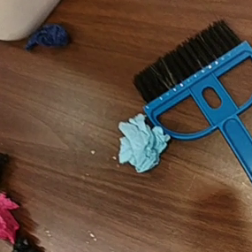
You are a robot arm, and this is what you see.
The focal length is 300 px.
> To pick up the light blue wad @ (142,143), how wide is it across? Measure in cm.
Close to 3.5cm.
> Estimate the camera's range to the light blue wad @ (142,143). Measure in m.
0.236m from the camera.
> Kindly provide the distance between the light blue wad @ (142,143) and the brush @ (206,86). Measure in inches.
About 2.8in apart.
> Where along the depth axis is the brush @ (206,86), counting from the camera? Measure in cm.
Roughly 24.4cm from the viewpoint.
